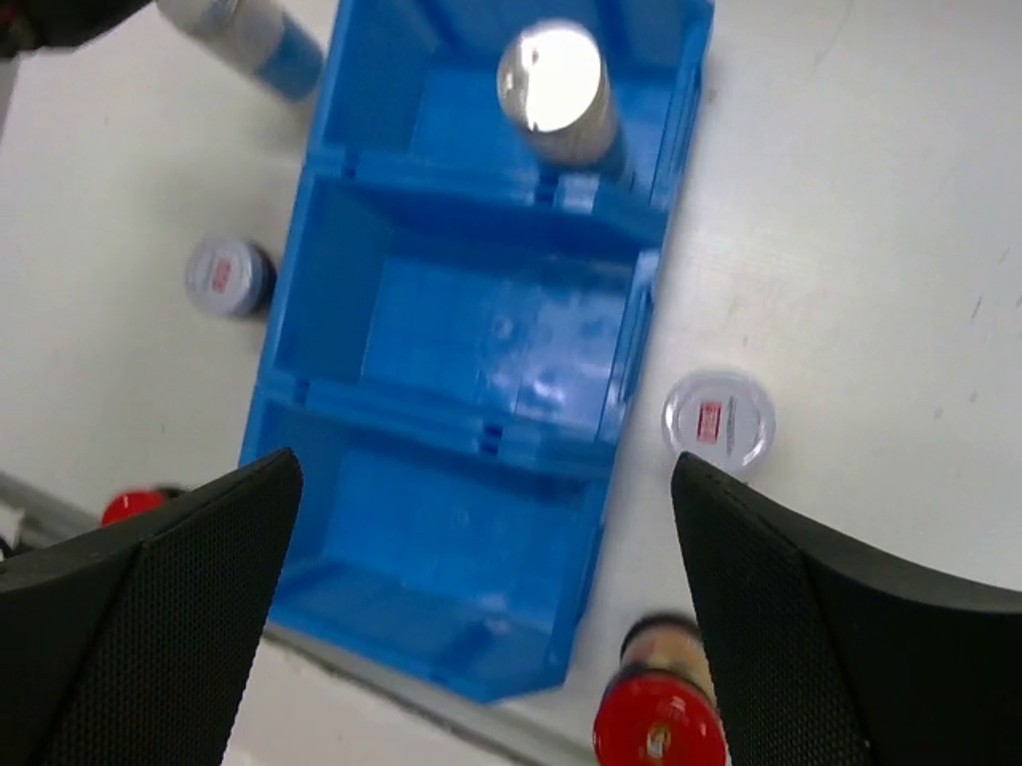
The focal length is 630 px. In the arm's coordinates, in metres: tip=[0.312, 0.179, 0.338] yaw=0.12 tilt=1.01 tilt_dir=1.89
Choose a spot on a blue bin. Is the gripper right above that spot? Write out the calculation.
Blue bin: pixel (463, 315)
Spot straight below the gripper: (634, 455)
Error right in the picture ~ -0.132 m
Error up in the picture ~ 0.110 m
Picture right, in the arm's axes = (cos(yaw), sin(yaw)) = (cos(0.12), sin(0.12)) = (0.993, 0.120)
Picture up, in the arm's axes = (-sin(yaw), cos(yaw)) = (-0.120, 0.993)
Move = error right * picture right + error up * picture up = -0.132 * (0.993, 0.120) + 0.110 * (-0.120, 0.993) = (-0.144, 0.093) m
Target = tip + move = (0.312, 0.179) + (-0.144, 0.093) = (0.168, 0.272) m
Length of the move = sqrt((-0.144)**2 + 0.093**2) = 0.171 m
Lined up (within 0.02 m)? 0.171 >= 0.02, so no
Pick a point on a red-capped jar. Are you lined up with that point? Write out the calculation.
Red-capped jar: pixel (658, 718)
Spot straight below the gripper: (634, 455)
Error right in the picture ~ 0.025 m
Error up in the picture ~ -0.130 m
Picture right, in the arm's axes = (cos(yaw), sin(yaw)) = (cos(0.12), sin(0.12)) = (0.993, 0.120)
Picture up, in the arm's axes = (-sin(yaw), cos(yaw)) = (-0.120, 0.993)
Move = error right * picture right + error up * picture up = 0.025 * (0.993, 0.120) + (-0.130) * (-0.120, 0.993) = (0.040, -0.126) m
Target = tip + move = (0.312, 0.179) + (0.040, -0.126) = (0.352, 0.053) m
Length of the move = sqrt(0.040**2 + (-0.126)**2) = 0.132 m
Lined up (within 0.02 m)? 0.132 >= 0.02, so no
